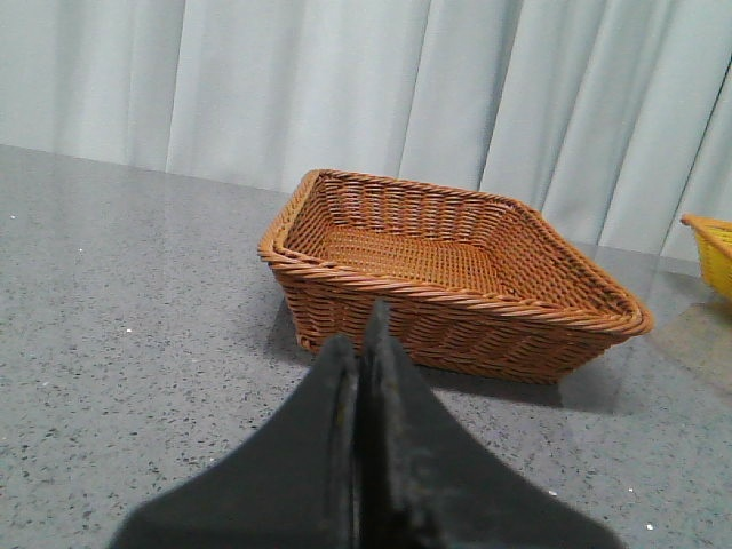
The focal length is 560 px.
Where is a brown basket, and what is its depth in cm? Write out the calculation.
Pixel: (456, 320)
Opposite edges: (258, 251), (645, 307)
Span in the image = sqrt((645 - 258)**2 + (307 - 251)**2) = 391 px
True span ~ 24.1 cm
Depth = focal length * true span / span in the image = 560 * 24.1 / 391 = 34.5 cm
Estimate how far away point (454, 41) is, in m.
0.72
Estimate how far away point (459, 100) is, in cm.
75.1
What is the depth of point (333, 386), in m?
0.09
